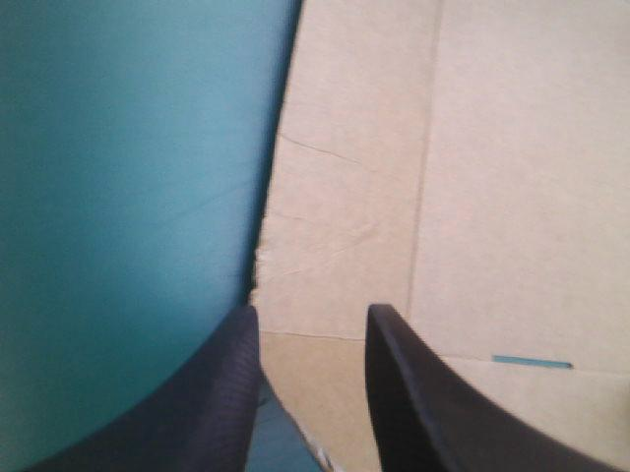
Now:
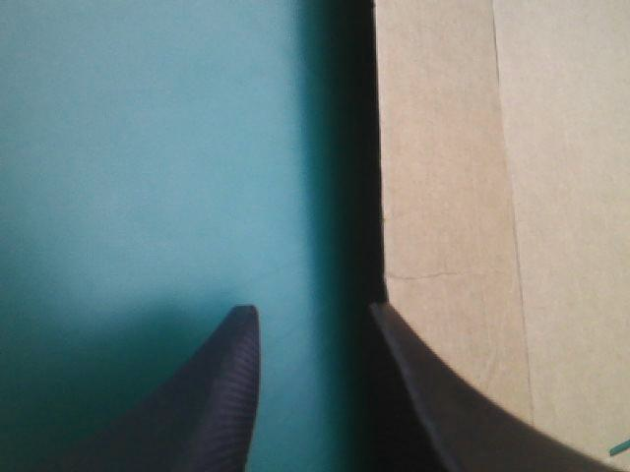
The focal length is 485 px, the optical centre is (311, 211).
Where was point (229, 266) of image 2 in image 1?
[159, 93]
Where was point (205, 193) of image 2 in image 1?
[153, 50]
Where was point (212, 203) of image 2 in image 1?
[156, 56]
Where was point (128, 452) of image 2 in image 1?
on the gripper
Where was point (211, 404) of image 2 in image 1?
on the gripper
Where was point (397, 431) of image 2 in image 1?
on the gripper
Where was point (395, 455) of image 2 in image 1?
on the gripper
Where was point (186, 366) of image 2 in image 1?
on the gripper
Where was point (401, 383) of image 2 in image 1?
on the gripper
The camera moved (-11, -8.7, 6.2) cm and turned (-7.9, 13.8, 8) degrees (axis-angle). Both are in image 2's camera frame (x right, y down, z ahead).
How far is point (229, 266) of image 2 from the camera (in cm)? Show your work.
In image 1: (159, 93)
Lens distortion: small
Corrected for the turn = (159, 93) rotated by (7.9, -13.8, -8) degrees = (-17, 35)
Parallax in x = -17 - 229 = -246 px
Pixels from centre = -17 - 311 = -328 px
Depth = (focal length * move right - pixels from centre * move ahead) / parallax = (485 * (-11) - (-328) * 6.2) / (-246) = (-5335 - (-2033.6)) / (-246) = -3301.4 / (-246) = 13.4 cm
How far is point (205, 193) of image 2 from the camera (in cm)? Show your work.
In image 1: (153, 50)
Lens distortion: small
Corrected for the turn = (153, 50) rotated by (7.9, -13.8, -8) degrees = (-37, -18)
Parallax in x = -37 - 205 = -242 px
Pixels from centre = -37 - 311 = -348 px
Depth = (focal length * move right - pixels from centre * move ahead) / parallax = (485 * (-11) - (-348) * 6.2) / (-242) = (-5335 - (-2157.6)) / (-242) = -3177.4 / (-242) = 13.1 cm
